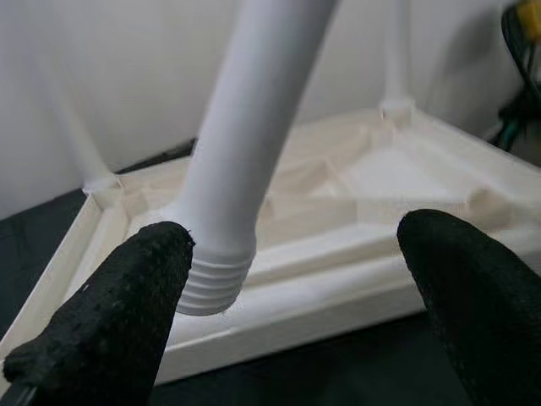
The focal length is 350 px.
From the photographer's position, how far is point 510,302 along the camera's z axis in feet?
0.199

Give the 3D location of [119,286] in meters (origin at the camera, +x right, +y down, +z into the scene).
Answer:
(-0.029, 0.017, 0.065)

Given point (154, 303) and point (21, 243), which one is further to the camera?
point (21, 243)

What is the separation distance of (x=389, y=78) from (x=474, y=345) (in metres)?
0.514

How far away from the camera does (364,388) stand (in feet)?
0.670

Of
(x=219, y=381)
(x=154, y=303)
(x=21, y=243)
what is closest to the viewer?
(x=154, y=303)

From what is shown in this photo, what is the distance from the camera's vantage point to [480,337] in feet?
0.220

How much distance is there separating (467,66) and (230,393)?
957mm

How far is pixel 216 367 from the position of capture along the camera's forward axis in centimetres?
24.5

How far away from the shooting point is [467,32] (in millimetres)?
829

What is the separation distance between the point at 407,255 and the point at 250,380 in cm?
17.3

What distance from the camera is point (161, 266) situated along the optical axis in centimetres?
7.8

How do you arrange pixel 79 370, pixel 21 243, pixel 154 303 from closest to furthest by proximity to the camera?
pixel 79 370 < pixel 154 303 < pixel 21 243

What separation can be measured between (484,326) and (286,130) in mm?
92

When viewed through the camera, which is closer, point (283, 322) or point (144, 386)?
point (144, 386)

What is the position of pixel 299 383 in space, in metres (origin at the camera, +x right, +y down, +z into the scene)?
(0.017, 0.117, 0.216)

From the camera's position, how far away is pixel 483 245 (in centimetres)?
7.3

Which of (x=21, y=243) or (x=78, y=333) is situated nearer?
(x=78, y=333)

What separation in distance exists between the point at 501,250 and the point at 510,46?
38.28 inches

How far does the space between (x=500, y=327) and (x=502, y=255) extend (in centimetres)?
1.5

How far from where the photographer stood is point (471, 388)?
69mm

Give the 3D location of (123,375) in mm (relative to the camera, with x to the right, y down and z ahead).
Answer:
(-27, 32, 61)

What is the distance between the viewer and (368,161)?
17.04 inches
